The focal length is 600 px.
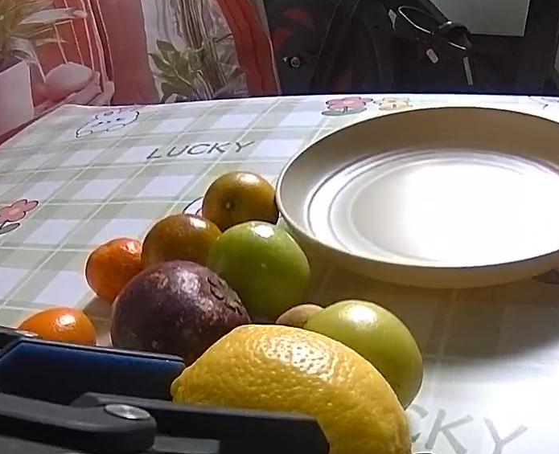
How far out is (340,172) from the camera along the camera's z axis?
0.378 meters

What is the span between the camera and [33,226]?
0.430 m

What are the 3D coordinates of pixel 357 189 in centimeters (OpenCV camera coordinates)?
(4.7, -2.3, 36.2)

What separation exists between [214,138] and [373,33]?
0.822 m

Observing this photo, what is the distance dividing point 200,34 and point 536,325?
1043 millimetres

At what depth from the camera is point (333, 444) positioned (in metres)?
0.106

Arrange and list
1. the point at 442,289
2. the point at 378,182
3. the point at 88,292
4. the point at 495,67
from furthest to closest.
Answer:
the point at 495,67
the point at 378,182
the point at 88,292
the point at 442,289

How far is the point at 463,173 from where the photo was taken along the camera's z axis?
361mm

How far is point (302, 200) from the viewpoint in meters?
0.346

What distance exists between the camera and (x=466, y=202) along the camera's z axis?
1.081ft

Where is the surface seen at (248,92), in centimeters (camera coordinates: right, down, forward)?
(-6.8, -29.7, 129.4)

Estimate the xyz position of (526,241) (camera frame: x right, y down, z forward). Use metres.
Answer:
(0.125, 0.005, 0.287)

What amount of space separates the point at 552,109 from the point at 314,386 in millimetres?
418

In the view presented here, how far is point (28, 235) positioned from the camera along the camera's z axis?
0.418m

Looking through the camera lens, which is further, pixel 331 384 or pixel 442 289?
pixel 442 289

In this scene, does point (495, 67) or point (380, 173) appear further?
point (495, 67)

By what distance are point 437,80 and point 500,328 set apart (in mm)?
1022

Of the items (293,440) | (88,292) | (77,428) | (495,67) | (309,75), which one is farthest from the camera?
(309,75)

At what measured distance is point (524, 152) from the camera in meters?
0.362

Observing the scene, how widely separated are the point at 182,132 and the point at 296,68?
0.937 m

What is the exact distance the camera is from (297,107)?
53.3 centimetres

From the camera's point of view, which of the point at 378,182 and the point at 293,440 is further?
the point at 378,182

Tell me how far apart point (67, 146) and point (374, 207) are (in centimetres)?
36.2
